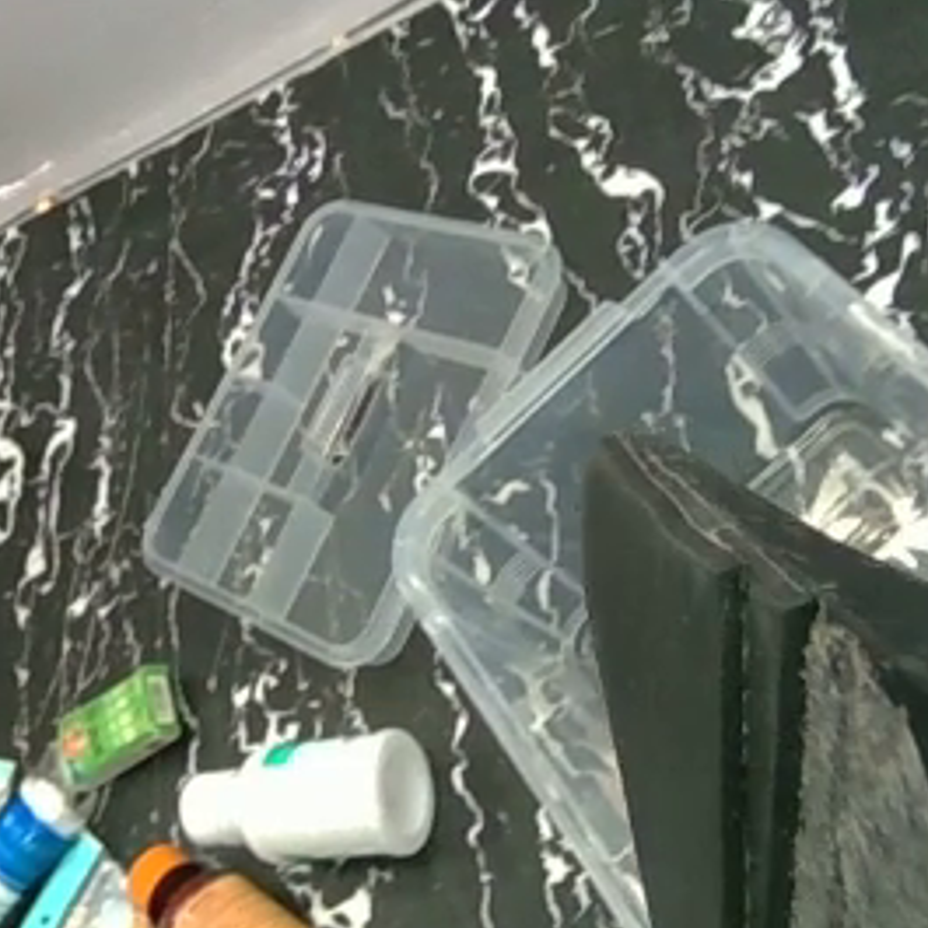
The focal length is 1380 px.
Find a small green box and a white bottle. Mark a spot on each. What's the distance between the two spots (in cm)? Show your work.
Small green box: pixel (127, 723), depth ≈ 62.1 cm
White bottle: pixel (351, 796), depth ≈ 50.9 cm
Offset in the image plane ≈ 9.6 cm
Depth offset = 62.1 - 50.9 = 11.2 cm
Distance = √(offset in the image plane² + depth offset²) = √(9.6² + 11.2²) = 14.8 cm
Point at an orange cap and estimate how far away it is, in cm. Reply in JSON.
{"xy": [159, 863], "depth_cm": 56.2}
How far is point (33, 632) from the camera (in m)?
0.717
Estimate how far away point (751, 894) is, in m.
0.097
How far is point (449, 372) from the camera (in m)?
0.633
